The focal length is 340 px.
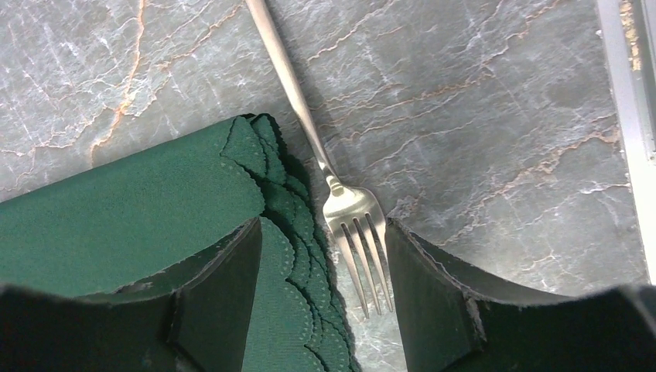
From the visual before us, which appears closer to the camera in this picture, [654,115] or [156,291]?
[156,291]

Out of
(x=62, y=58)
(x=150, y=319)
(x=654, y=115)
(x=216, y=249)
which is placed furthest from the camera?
(x=62, y=58)

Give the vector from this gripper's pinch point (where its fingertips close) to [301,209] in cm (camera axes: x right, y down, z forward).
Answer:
(-1.1, -0.6, 1.3)

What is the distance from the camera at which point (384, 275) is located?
16.0cm

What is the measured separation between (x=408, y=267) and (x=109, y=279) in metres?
0.195

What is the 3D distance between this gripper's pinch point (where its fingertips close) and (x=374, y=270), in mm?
36

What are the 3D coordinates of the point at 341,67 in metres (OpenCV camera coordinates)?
(0.007, -0.055, 0.154)

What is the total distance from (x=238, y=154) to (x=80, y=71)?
138 mm

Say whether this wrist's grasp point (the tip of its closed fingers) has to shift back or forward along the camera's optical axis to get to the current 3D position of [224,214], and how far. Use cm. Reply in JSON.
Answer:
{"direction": "forward", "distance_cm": 1.9}

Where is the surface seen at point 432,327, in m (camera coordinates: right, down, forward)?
(0.027, 0.035, 0.083)

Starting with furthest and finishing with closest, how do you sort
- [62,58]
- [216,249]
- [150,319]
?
[62,58], [216,249], [150,319]

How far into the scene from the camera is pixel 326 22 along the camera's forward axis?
0.153 meters

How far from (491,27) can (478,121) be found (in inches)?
1.47

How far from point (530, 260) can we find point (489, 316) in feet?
0.346

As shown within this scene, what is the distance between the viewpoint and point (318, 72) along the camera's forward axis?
15.7cm

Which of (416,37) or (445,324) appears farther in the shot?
(416,37)

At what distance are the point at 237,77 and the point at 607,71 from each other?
15.8 cm

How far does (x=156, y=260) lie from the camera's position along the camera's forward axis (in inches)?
7.68

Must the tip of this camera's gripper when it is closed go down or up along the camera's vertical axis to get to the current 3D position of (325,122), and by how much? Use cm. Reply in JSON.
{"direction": "up", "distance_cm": 4.8}

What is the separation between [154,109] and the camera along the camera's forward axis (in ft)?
0.618

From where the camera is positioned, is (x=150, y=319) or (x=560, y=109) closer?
(x=150, y=319)

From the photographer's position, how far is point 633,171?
0.126 metres

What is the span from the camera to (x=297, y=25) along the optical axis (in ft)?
0.516

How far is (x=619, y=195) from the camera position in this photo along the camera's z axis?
0.129 metres

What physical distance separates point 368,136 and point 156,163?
0.102 metres

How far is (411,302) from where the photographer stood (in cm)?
10.3

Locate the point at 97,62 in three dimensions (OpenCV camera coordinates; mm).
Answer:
(-135, -74, 196)
